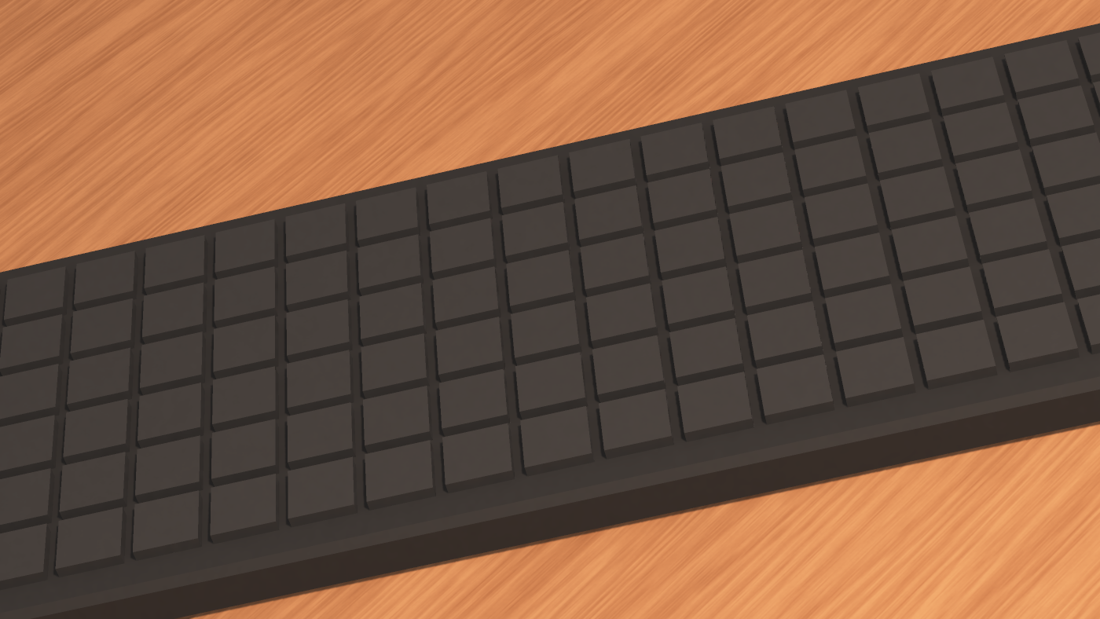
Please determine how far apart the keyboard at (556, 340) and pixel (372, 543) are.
Straight line: 2.8 in.

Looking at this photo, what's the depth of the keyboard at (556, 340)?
Estimated at 29.7 in.

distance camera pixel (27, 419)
Maybe 30.7 in.

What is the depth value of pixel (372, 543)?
Looks like 28.5 in.

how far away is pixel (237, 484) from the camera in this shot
Close to 29.2 in.

